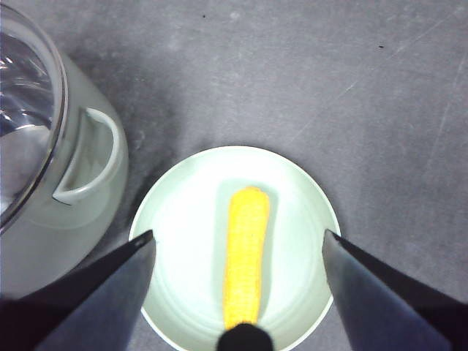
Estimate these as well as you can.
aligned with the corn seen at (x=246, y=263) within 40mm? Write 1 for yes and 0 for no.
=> 0
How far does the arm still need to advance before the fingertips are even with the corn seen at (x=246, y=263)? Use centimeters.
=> About 12.4cm along the axis.
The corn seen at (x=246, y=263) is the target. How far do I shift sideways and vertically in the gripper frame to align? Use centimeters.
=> It's 0.6cm to the right and 10.4cm down in the gripper's frame.
